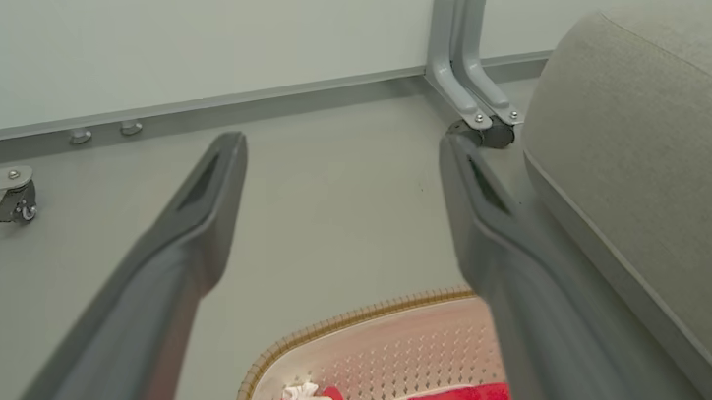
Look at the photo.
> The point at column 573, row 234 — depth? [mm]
Somewhere near 639 mm.
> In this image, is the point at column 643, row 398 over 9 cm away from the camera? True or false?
False
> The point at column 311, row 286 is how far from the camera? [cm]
Around 64.7 cm.
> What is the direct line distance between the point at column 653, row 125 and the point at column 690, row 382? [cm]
About 27.2 cm apart.
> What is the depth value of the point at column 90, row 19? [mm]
It's about 649 mm away.
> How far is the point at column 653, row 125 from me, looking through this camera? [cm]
47.7 cm from the camera.
